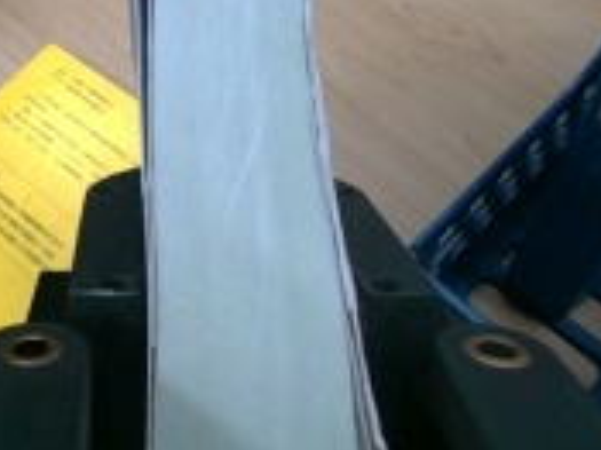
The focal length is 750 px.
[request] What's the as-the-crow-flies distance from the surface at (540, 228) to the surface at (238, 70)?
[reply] About 22.9 cm apart.
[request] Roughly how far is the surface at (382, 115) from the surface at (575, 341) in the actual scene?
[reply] They're about 13.5 cm apart.
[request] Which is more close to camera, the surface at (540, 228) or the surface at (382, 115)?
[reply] Going with the surface at (540, 228).
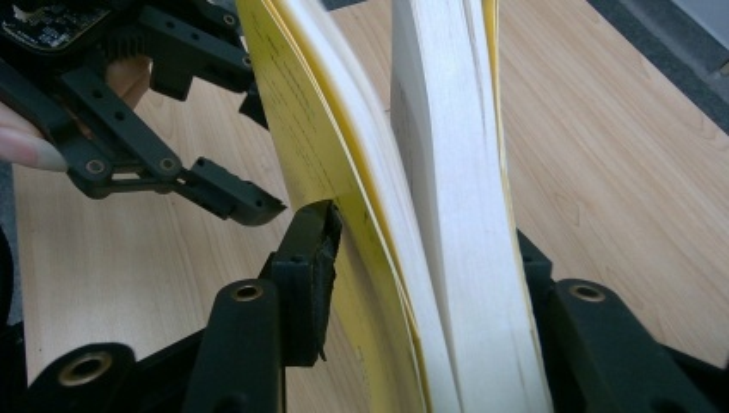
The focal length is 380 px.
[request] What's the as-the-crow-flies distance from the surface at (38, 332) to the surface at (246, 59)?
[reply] About 24.9 cm apart.
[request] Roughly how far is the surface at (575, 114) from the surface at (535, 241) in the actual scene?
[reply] They're about 14.2 cm apart.
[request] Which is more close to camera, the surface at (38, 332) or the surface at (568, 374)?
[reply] Going with the surface at (568, 374).
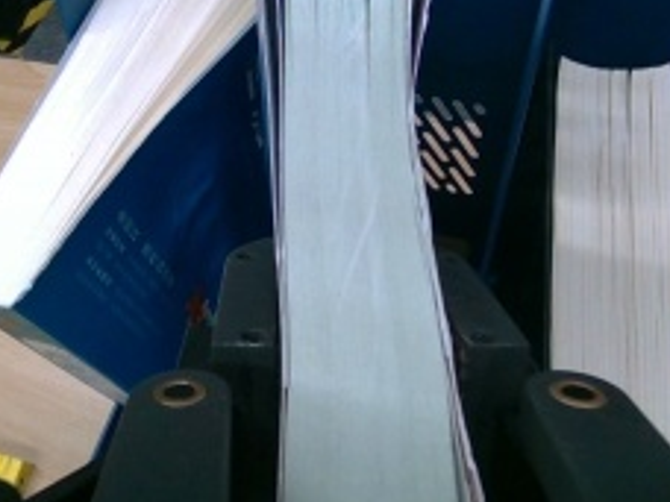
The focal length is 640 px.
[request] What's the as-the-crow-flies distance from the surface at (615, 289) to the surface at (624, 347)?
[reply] About 1.9 cm apart.
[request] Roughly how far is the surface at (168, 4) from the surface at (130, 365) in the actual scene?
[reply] They're about 14.0 cm apart.
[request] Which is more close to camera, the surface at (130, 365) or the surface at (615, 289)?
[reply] Going with the surface at (615, 289).
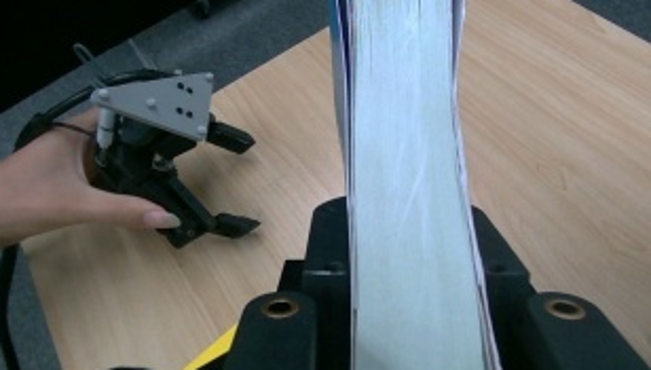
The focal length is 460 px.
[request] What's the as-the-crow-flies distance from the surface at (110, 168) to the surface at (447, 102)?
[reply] About 30.1 cm apart.
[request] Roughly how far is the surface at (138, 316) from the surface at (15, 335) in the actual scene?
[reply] They're about 93.4 cm apart.
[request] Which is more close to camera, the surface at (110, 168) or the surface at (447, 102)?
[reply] Going with the surface at (447, 102).
